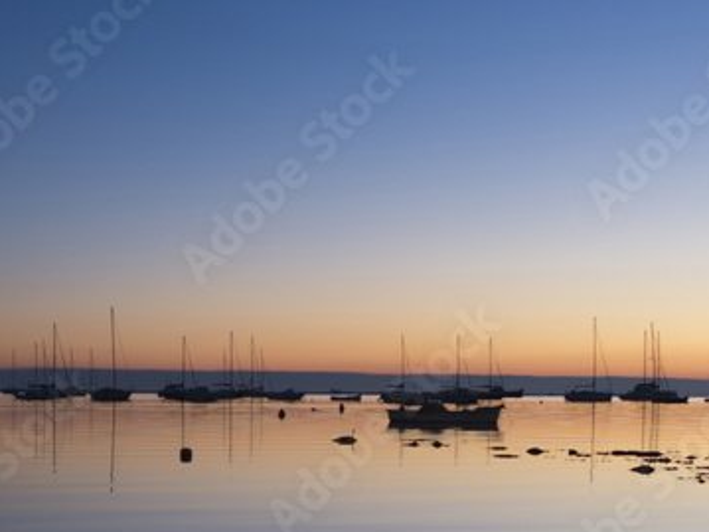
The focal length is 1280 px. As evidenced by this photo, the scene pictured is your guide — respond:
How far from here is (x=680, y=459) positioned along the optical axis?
7819 centimetres

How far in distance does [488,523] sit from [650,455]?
1509 inches

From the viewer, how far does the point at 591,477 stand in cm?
6332

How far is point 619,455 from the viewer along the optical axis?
80.3 meters

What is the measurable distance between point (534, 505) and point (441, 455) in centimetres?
2775

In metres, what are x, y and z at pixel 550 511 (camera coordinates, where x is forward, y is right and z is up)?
(48.10, 6.99, -8.96)

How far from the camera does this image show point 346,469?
6560cm

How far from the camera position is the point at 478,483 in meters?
59.2

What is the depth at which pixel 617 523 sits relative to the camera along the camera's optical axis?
44725 millimetres

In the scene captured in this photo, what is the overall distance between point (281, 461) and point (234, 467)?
215 inches

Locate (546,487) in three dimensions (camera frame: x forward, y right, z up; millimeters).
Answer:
(57605, 8203, -9696)

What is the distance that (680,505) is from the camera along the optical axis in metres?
50.8

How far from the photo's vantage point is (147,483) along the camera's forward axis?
2203 inches

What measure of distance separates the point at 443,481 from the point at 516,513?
12.5 metres

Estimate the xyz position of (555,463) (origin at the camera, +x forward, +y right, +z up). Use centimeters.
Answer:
(7219, 1080, -1084)

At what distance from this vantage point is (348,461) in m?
71.2
